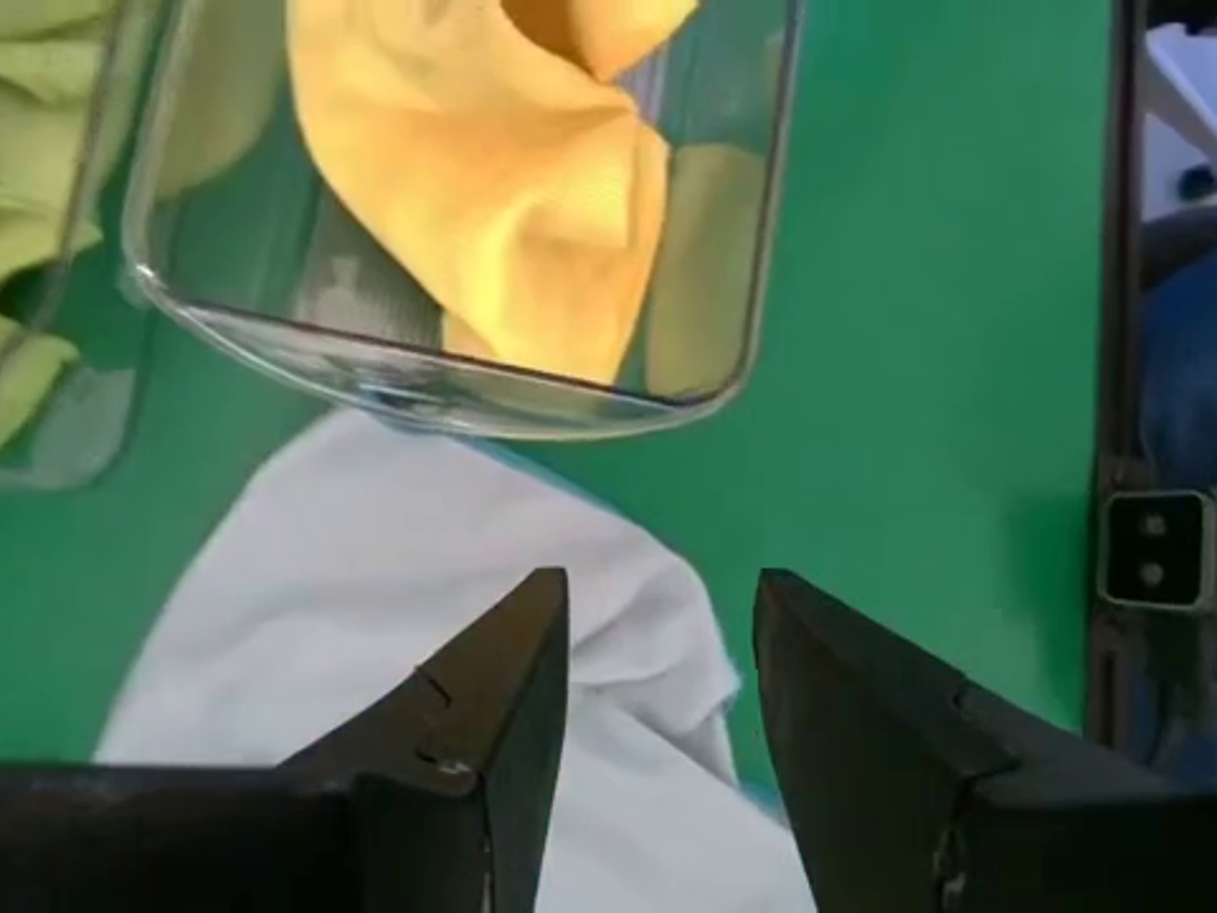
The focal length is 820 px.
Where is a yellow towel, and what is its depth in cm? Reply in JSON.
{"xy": [490, 155], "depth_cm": 23.2}
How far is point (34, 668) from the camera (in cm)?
26.3
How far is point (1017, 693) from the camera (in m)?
0.315
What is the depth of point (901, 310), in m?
0.326
